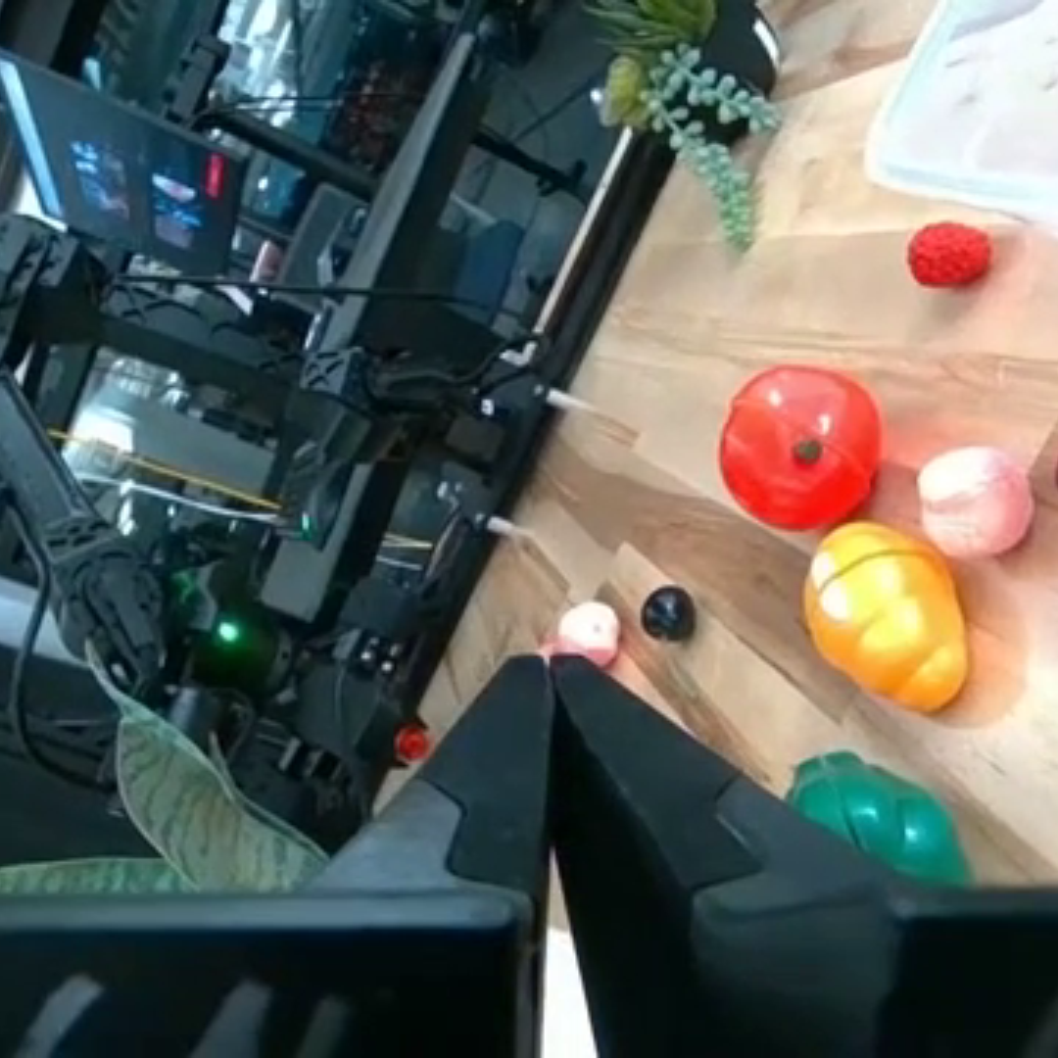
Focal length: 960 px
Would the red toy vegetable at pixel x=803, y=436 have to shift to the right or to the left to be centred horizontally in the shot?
left
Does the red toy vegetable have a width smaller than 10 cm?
yes
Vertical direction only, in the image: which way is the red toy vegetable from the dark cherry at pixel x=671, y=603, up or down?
up
